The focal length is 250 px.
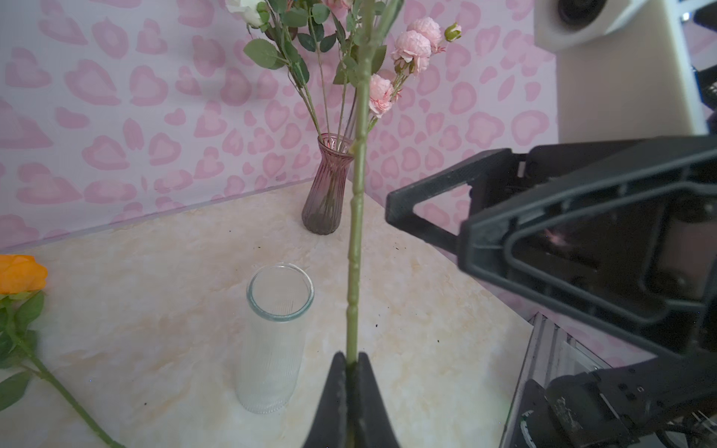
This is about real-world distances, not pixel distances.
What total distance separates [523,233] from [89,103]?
60.0 cm

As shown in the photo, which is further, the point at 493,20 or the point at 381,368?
the point at 493,20

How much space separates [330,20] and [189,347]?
0.620m

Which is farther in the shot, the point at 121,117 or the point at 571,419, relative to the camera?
the point at 121,117

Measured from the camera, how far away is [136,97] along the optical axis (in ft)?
1.441

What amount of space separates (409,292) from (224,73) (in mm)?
592

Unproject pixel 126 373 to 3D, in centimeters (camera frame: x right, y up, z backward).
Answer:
(-29.2, -18.4, -33.0)

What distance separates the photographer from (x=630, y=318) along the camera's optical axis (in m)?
0.082

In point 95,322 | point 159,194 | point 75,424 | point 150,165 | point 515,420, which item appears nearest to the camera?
point 75,424

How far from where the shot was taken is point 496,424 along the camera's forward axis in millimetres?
414

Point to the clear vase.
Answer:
(277, 333)

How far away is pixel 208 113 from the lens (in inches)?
21.01

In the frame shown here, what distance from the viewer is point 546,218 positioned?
7.9cm

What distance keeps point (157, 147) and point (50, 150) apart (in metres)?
0.142

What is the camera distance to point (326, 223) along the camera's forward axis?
624mm

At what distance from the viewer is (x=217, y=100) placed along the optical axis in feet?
1.744

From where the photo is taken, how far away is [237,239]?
551mm

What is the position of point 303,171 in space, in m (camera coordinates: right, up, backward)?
(-0.150, 0.160, -0.830)
